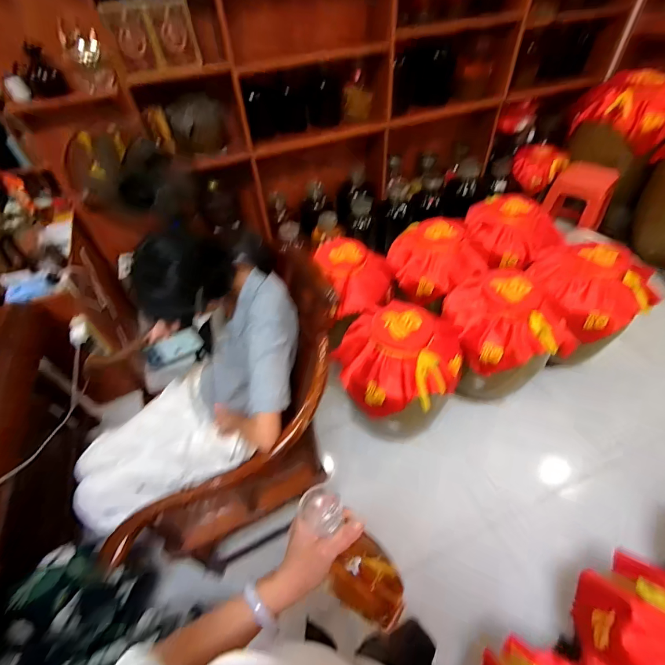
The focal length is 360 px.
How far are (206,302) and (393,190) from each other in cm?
162.8

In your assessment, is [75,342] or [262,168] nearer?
[75,342]

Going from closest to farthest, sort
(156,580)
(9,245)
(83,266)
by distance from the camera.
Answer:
(156,580) → (9,245) → (83,266)

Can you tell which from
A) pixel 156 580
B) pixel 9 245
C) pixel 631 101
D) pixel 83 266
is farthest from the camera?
pixel 631 101

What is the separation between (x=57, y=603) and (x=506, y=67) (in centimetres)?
272.6

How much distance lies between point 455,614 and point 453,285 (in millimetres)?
1142

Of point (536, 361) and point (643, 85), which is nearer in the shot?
point (536, 361)

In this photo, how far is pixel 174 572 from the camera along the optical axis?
1.158m

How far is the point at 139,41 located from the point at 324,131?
893mm

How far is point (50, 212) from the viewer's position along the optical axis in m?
1.676

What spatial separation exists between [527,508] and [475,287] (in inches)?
31.79

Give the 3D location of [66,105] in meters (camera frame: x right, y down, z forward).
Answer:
(-1.025, -0.878, 1.382)

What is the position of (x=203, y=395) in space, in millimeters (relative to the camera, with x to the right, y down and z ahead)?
(-379, 186, 1049)

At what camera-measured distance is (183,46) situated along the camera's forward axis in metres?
1.425

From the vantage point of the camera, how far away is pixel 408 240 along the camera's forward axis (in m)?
1.571

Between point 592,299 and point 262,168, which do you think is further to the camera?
point 262,168

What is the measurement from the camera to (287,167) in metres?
2.017

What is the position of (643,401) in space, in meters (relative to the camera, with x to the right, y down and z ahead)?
(1.221, 0.270, 1.407)

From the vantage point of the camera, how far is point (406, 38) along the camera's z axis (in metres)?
1.669

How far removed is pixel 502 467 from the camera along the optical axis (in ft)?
4.419

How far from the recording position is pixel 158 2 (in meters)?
1.313

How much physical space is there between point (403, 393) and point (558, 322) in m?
0.644

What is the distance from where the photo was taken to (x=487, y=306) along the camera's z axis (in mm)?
1262
